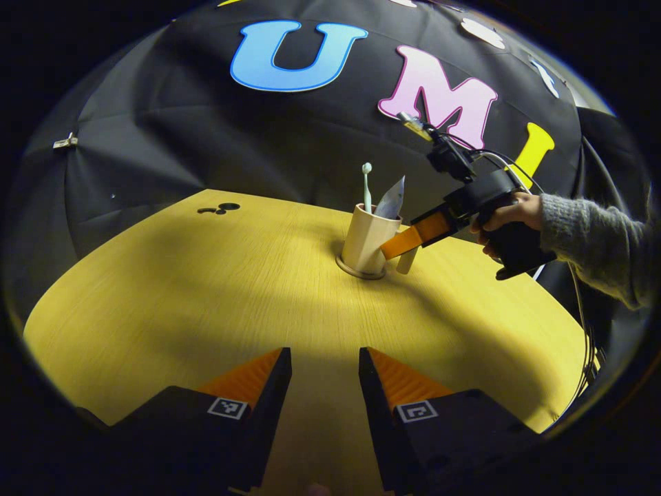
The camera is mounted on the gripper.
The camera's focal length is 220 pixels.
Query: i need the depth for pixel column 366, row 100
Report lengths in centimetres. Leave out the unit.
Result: 40.8
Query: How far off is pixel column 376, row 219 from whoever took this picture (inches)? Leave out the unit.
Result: 11.7
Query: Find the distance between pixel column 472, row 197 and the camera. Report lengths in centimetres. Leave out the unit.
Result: 19.4
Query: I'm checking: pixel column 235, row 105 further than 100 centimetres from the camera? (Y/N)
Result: N
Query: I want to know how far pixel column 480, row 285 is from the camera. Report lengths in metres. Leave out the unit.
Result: 0.392
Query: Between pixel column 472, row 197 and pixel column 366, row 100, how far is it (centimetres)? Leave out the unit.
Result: 40.3
